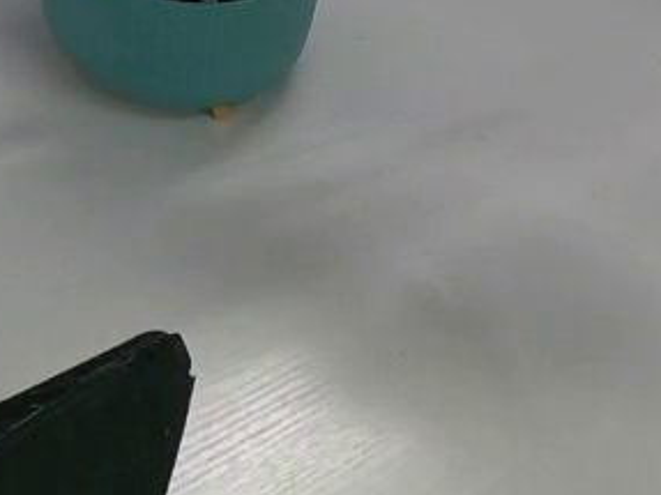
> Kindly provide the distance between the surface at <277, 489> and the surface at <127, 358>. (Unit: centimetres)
29.1 centimetres
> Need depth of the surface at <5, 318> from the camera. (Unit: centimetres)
43.8 centimetres
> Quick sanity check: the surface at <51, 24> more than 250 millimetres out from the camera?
yes
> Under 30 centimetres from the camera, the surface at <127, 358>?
yes
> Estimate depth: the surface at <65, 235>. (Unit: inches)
18.4 inches
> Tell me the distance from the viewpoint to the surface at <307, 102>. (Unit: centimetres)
54.1 centimetres
